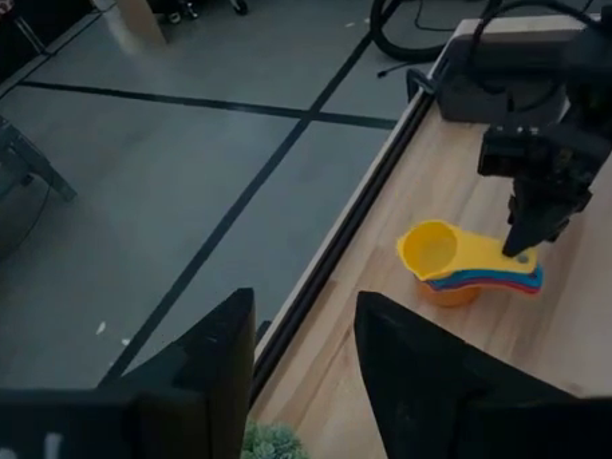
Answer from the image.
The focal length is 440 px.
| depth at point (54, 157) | 2.87 meters |
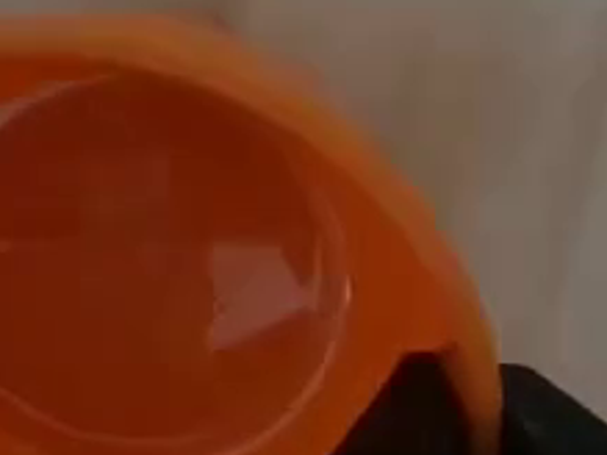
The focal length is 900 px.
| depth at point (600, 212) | 0.13 meters |
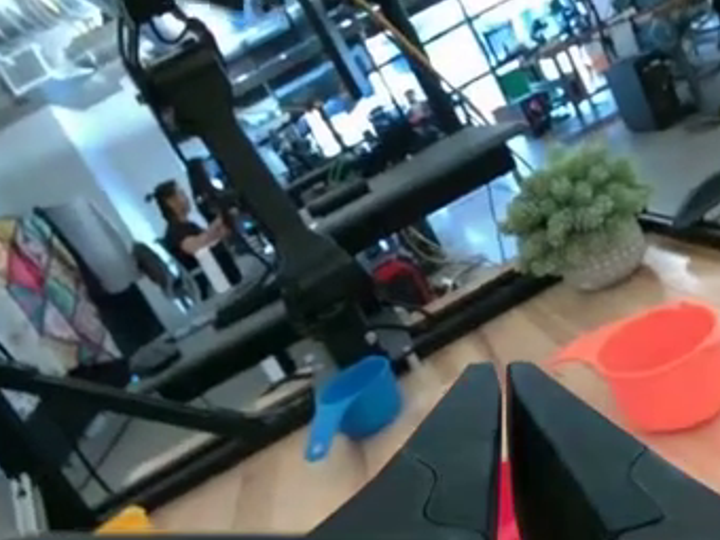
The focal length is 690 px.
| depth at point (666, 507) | 0.06 meters |
